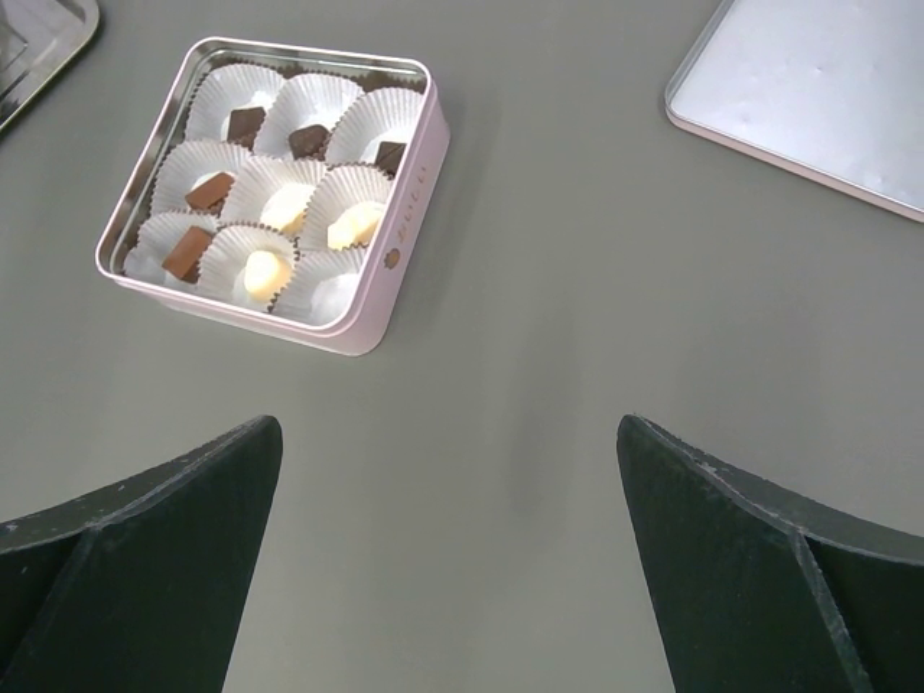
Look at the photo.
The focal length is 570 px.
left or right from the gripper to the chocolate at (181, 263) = Left
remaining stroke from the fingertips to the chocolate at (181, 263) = 208 millimetres
